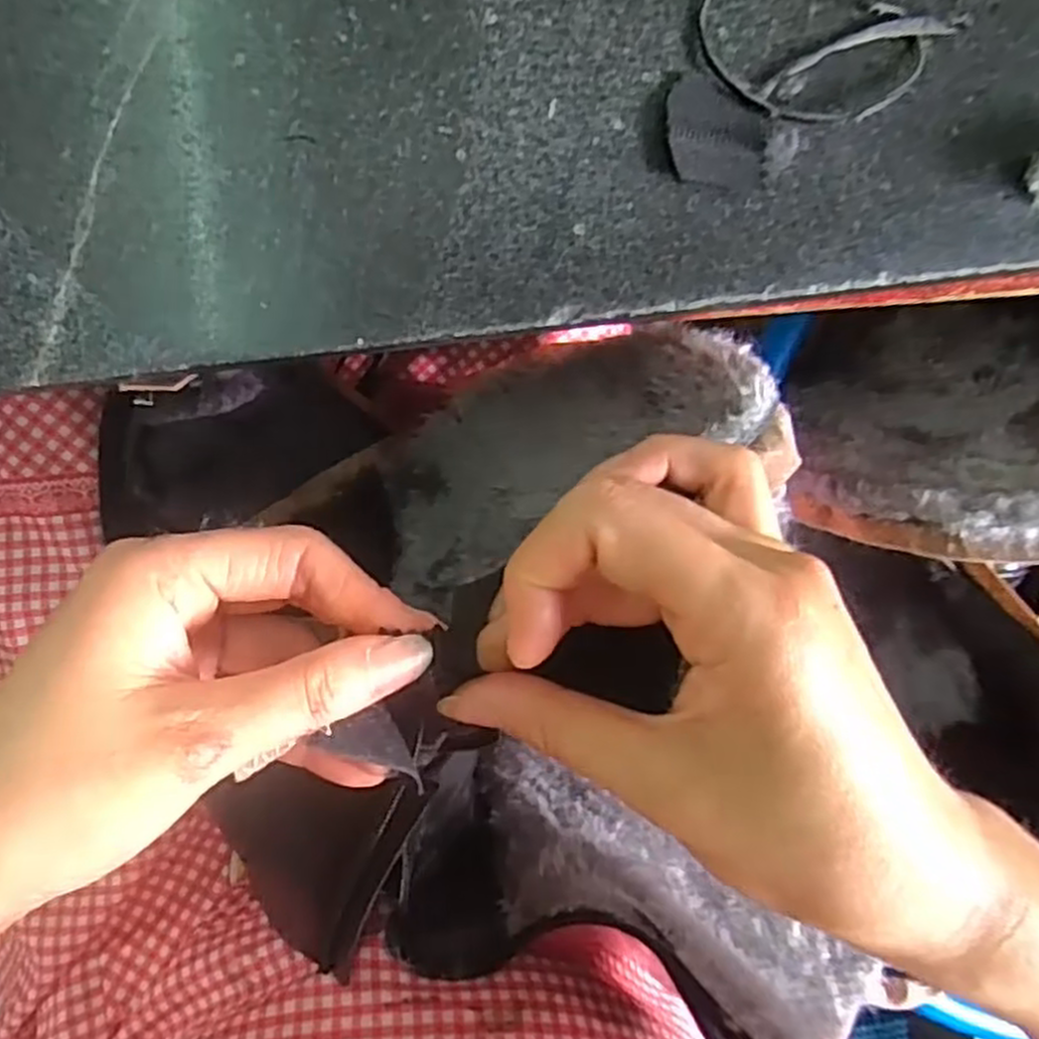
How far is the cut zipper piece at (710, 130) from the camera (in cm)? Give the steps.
Opposite edges: (708, 75), (708, 186)
Actual span: about 2.9 cm
Span in the image = 186 - 75 = 111 px
Focal length: about 780 px
Depth = focal length * actual span / span in the image = 780 * 2.9 / 111 = 20.4 cm
